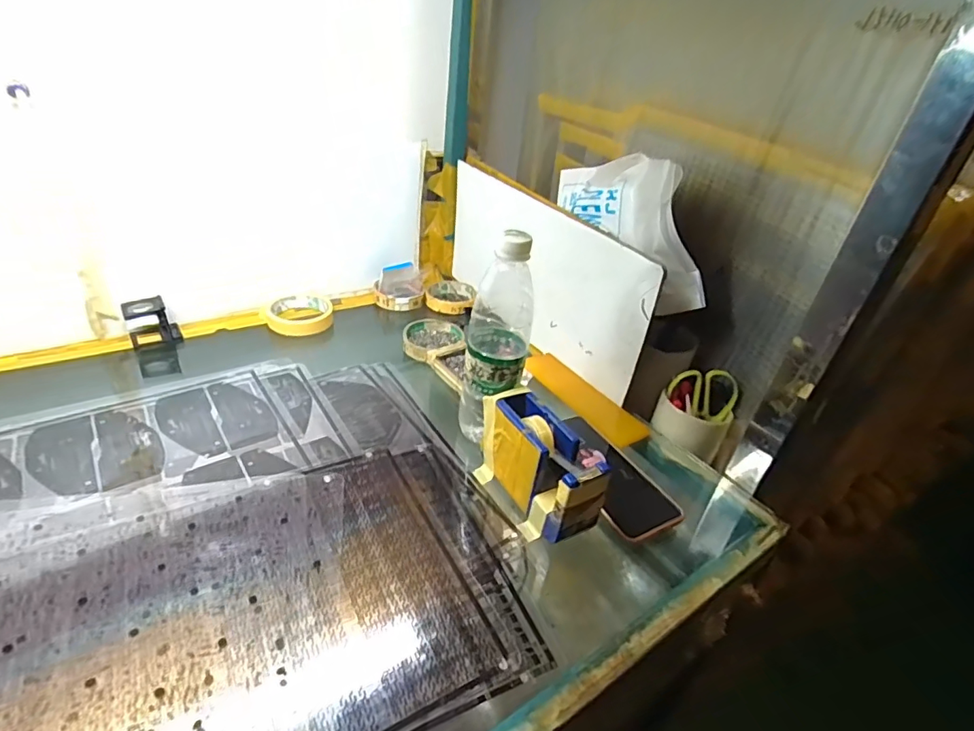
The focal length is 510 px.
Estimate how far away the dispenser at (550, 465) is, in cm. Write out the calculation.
Edge pixels: (483, 399), (603, 505)
Real size ≈ 14.8 cm
Apparent size = √((603 - 483)² + (505 - 399)²) = 160 px
Depth = focal length × real size / apparent size = 510 × 14.8 / 160 = 47.2 cm
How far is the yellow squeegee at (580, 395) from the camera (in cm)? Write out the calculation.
Edge pixels: (527, 359), (639, 441)
Real size ≈ 17.9 cm
Apparent size = √((639 - 527)² + (441 - 359)²) = 139 px
Depth = focal length × real size / apparent size = 510 × 17.9 / 139 = 65.7 cm
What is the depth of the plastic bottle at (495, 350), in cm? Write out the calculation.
Edge pixels: (513, 229), (479, 444)
Real size ≈ 21.9 cm
Apparent size = √((513 - 479)² + (444 - 229)²) = 218 px
Depth = focal length × real size / apparent size = 510 × 21.9 / 218 = 51.2 cm
